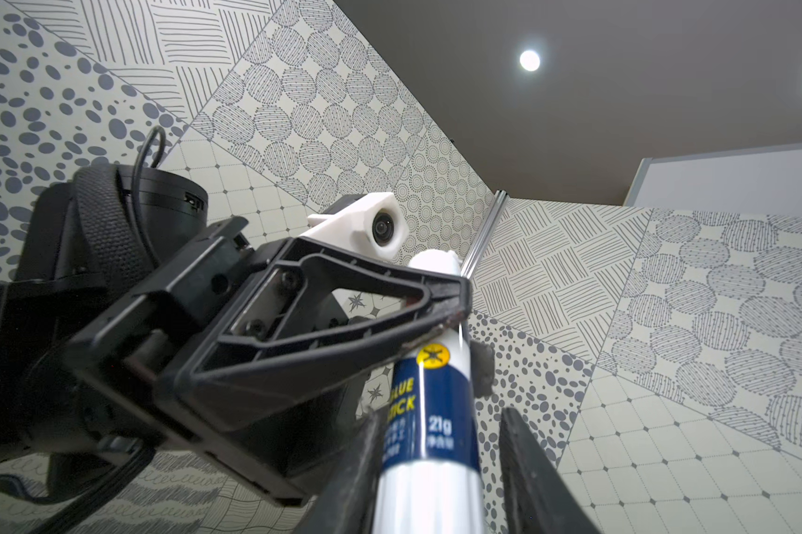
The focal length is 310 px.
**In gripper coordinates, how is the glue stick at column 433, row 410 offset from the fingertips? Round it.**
Left: 0cm, up: 2cm, back: 1cm.

